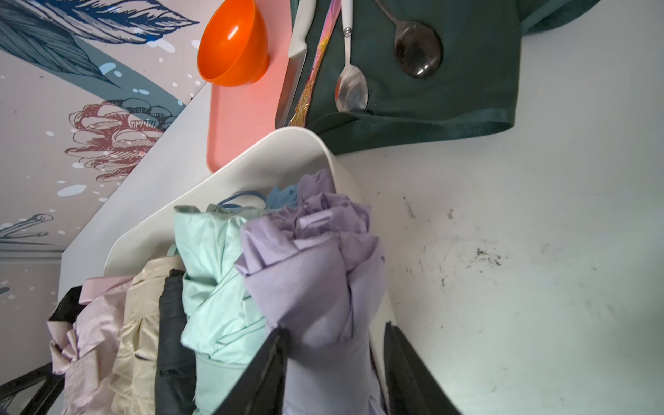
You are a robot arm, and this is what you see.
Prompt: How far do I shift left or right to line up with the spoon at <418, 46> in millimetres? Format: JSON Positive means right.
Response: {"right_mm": 76}

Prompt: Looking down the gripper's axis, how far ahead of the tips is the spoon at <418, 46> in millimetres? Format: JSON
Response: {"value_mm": 187}

